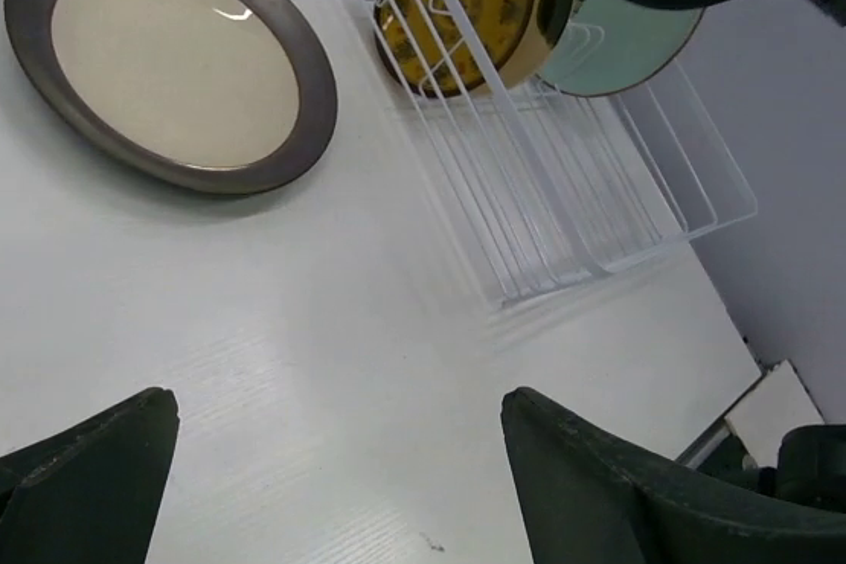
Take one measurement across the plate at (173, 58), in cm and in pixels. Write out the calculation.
Actual size ≈ 21.7 cm
Opposite edges: (26, 73), (333, 73)
Size in pixels = 333 - 26 = 307 px
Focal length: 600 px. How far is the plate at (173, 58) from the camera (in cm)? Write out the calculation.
Depth = focal length * actual size / size in pixels = 600 * 21.7 / 307 = 42.4 cm
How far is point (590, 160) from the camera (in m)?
0.675
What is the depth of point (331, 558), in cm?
36.0
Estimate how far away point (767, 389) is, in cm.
68.9
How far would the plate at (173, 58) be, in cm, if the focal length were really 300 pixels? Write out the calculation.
Depth = focal length * actual size / size in pixels = 300 * 21.7 / 307 = 21.2 cm
